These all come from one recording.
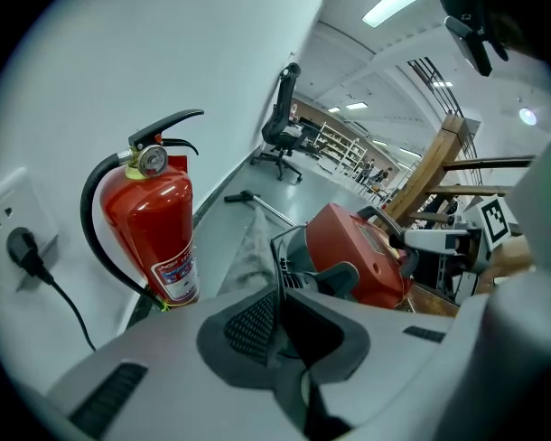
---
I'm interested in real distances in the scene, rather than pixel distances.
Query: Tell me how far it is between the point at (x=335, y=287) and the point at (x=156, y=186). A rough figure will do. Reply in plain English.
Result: A straight line from the point at (x=335, y=287) to the point at (x=156, y=186) would be 23 cm long.
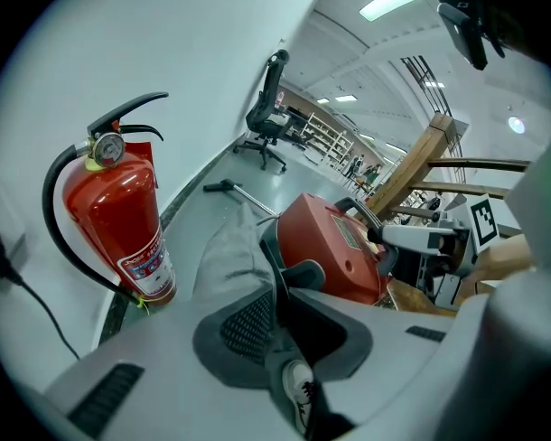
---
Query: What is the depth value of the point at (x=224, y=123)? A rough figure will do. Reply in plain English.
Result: The depth of the point at (x=224, y=123) is 78 cm.
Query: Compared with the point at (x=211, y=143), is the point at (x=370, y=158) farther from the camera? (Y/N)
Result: Y.
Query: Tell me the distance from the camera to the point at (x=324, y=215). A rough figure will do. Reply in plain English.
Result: The point at (x=324, y=215) appears at a camera distance of 17 cm.
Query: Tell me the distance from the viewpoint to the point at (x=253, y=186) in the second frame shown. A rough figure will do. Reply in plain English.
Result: Looking through the camera, the point at (x=253, y=186) in the second frame shown is about 104 cm away.
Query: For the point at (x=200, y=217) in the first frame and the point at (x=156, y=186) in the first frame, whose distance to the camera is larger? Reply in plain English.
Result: Out of the point at (x=200, y=217) in the first frame and the point at (x=156, y=186) in the first frame, the one further from the camera is the point at (x=200, y=217) in the first frame.
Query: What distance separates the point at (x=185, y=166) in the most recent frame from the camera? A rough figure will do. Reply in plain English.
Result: The estimated depth of the point at (x=185, y=166) in the most recent frame from the camera is 50 cm.
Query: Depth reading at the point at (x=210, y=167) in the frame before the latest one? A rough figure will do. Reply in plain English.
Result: The camera sees the point at (x=210, y=167) in the frame before the latest one at a depth of 54 cm.
